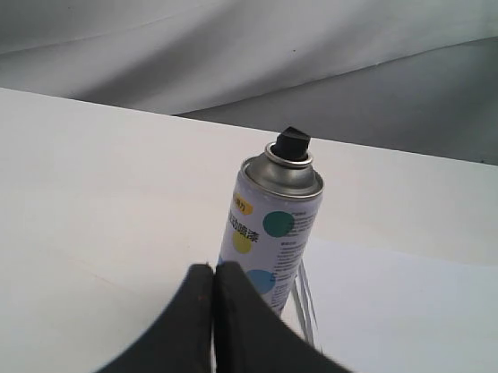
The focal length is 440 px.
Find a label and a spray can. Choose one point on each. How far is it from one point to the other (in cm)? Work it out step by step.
Label: pixel (268, 228), depth ≈ 23.8 cm
Spray can: pixel (278, 192), depth ≈ 23.1 cm
Offset in the image plane ≈ 2.0 cm
Depth offset = 23.8 - 23.1 = 0.7 cm
Total distance = sqrt(offset in the image plane^2 + depth offset^2) = sqrt(2.0^2 + 0.7^2) = 2.1 cm
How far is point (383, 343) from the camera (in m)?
0.351
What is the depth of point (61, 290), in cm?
35.2
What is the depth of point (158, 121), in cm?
64.7
